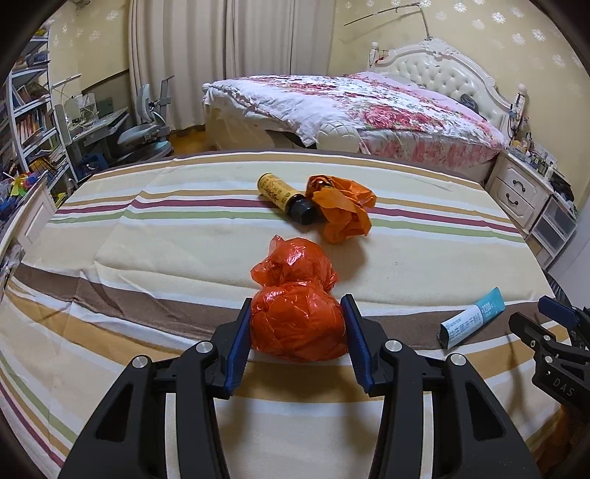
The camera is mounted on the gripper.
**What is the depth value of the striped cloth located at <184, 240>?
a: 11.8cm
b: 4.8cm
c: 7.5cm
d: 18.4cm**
d

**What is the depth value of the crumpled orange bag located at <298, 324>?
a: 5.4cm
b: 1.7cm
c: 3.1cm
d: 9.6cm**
d

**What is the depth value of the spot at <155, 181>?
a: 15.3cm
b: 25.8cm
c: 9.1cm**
b

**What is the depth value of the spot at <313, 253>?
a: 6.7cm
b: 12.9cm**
b

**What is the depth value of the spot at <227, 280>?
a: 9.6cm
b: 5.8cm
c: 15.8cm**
c

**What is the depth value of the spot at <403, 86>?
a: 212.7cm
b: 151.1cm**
b

